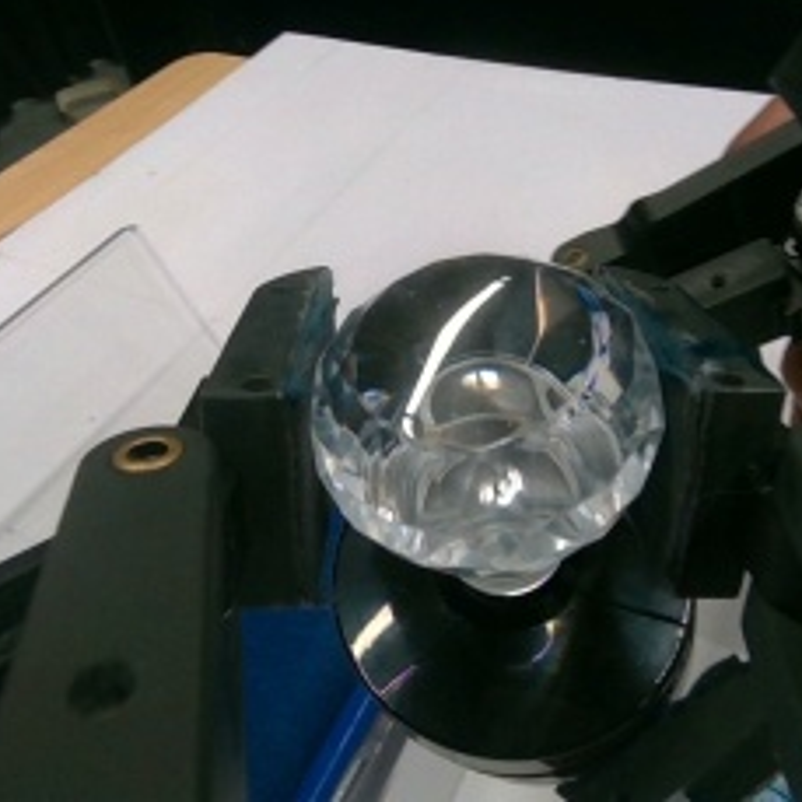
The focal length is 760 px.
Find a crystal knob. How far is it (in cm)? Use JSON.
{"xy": [488, 422], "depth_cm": 8.7}
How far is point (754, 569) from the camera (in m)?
0.085
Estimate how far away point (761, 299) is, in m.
0.135
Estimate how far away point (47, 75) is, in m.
1.922
